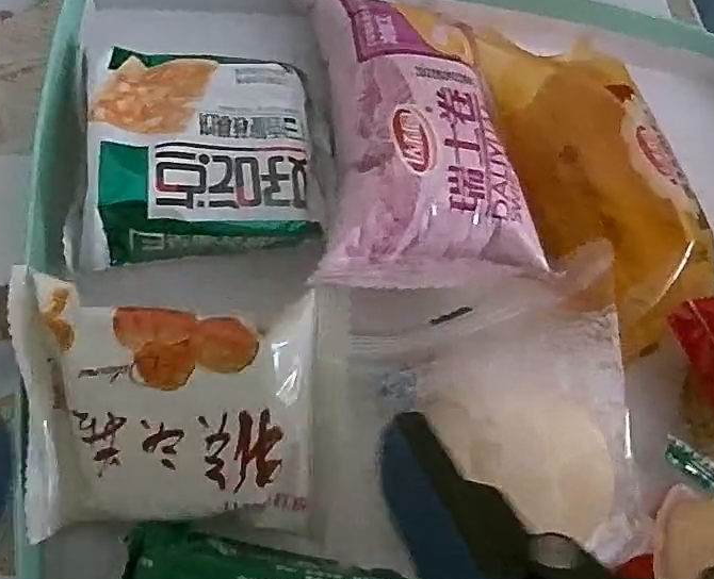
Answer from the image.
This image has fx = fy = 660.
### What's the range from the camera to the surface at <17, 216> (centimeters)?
Looks like 16.6 centimeters.

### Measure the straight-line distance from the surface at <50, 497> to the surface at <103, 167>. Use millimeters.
Close to 80 millimeters.

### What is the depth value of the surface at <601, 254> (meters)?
About 0.175 meters from the camera.

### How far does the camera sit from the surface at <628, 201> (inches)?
6.9 inches.

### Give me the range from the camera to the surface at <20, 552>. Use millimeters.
122 millimeters, roughly.

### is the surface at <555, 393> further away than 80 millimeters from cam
yes

